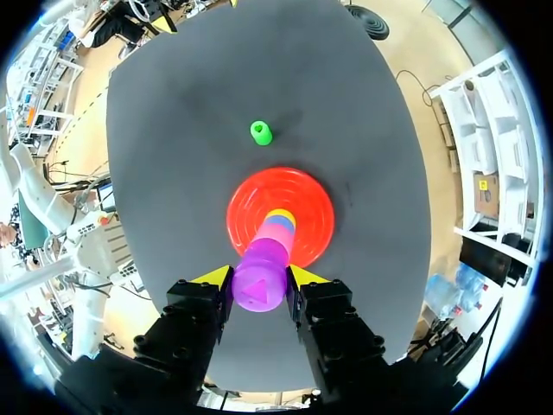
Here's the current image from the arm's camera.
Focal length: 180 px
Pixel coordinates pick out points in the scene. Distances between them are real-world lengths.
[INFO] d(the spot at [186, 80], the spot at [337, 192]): 35.9 cm
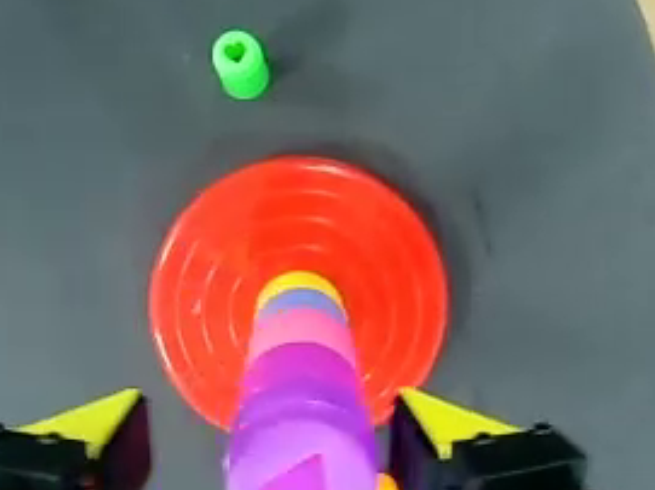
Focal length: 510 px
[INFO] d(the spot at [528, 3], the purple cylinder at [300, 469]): 32.0 cm
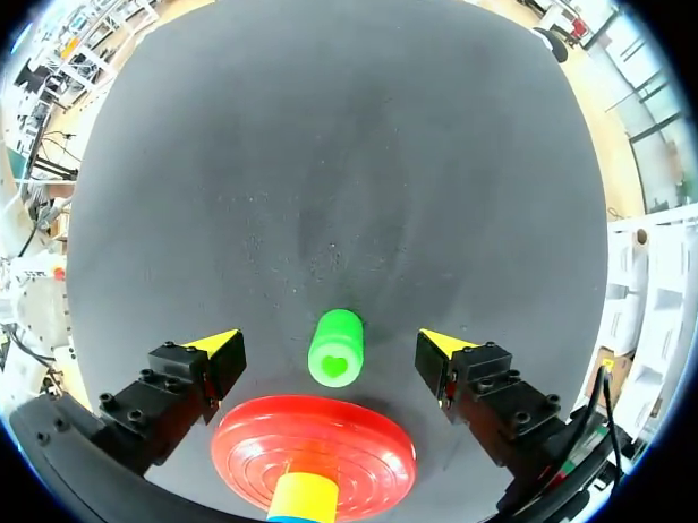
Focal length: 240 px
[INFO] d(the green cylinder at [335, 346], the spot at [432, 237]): 9.1 cm
